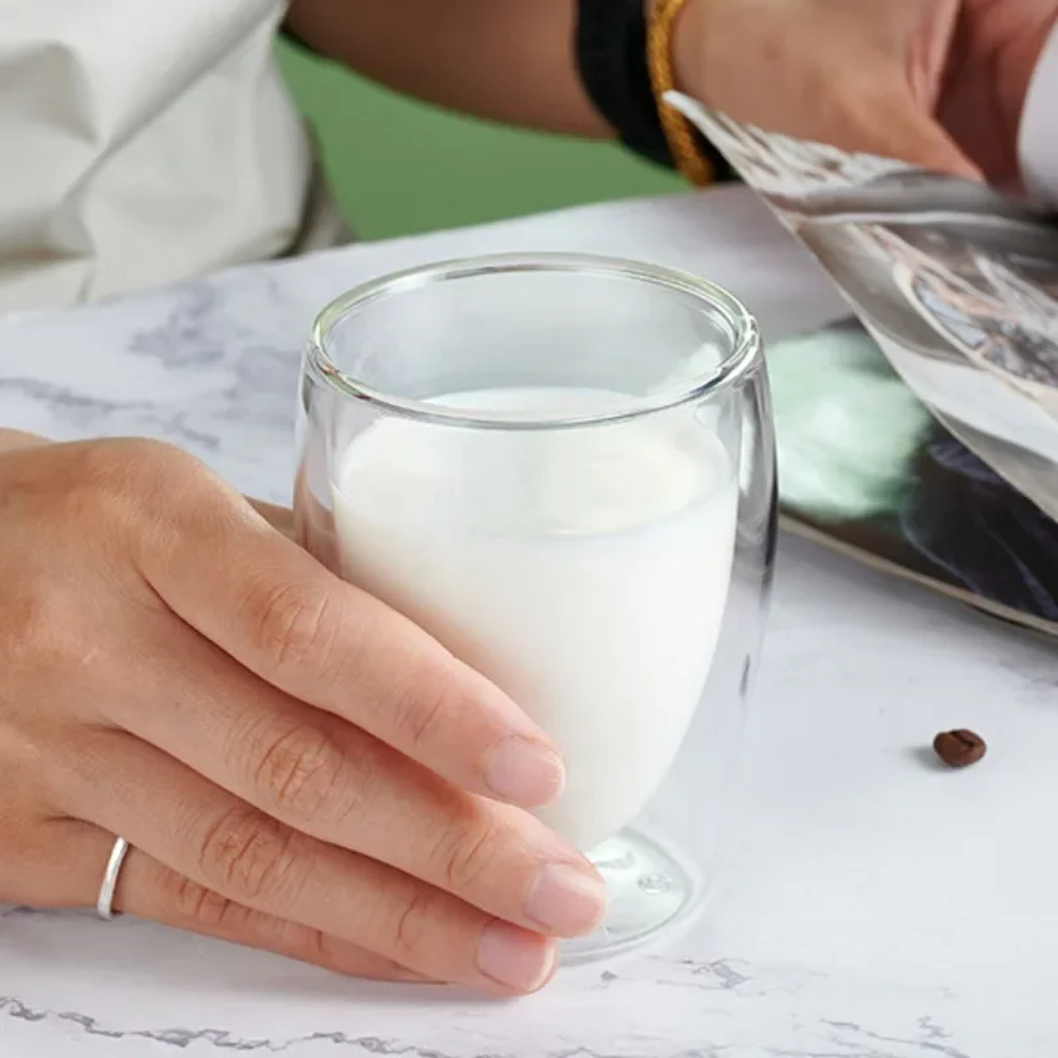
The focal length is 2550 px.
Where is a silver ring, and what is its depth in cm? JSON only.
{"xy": [111, 881], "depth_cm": 44.6}
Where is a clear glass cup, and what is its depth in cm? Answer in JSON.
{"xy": [565, 524], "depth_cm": 40.9}
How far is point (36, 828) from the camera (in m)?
0.454
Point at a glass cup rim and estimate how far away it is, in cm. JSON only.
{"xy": [553, 265], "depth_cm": 46.8}
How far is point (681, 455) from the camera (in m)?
0.423
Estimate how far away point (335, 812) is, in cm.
42.5
